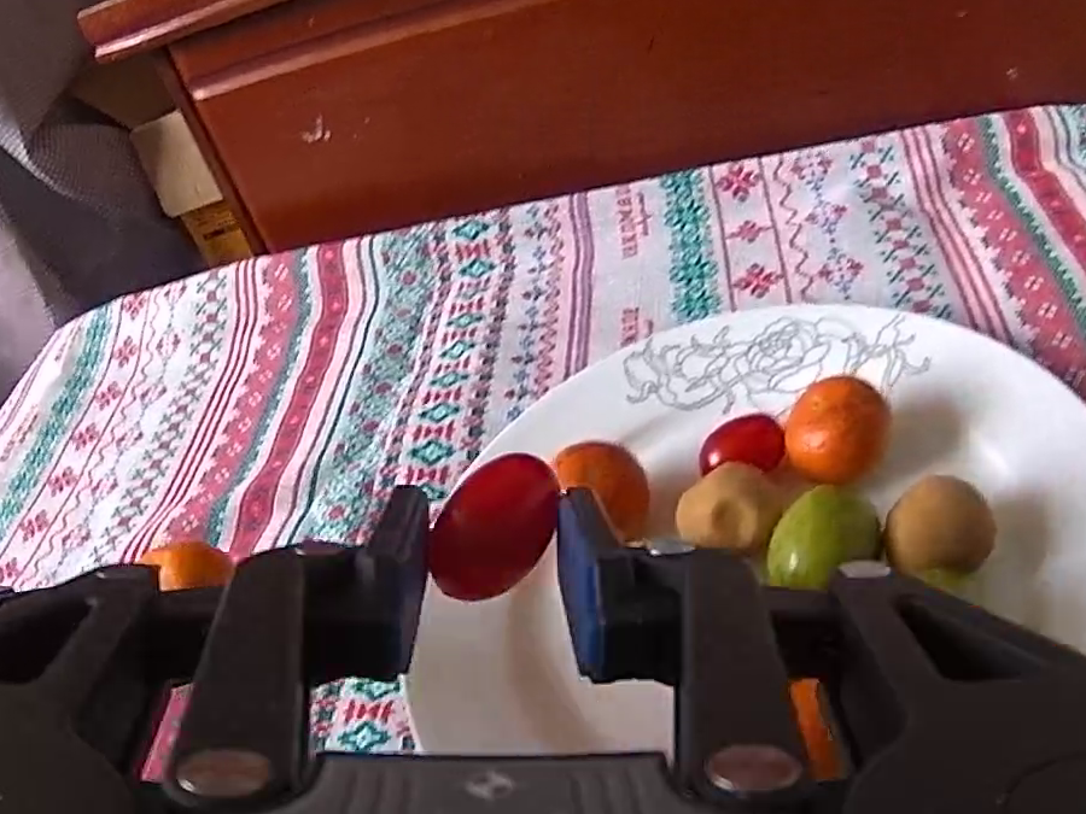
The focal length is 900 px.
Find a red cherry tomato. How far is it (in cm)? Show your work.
Pixel: (495, 525)
Endpoints: (447, 594), (543, 460)
Apparent size = √((543 - 447)² + (594 - 460)²) = 165 px
Physical size ≈ 2.7 cm
Distance from the camera = focal length · physical size / apparent size = 900 · 2.7 / 165 = 14.7 cm
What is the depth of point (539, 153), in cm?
39.9
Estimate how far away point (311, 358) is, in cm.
38.9
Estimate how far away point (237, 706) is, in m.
0.07
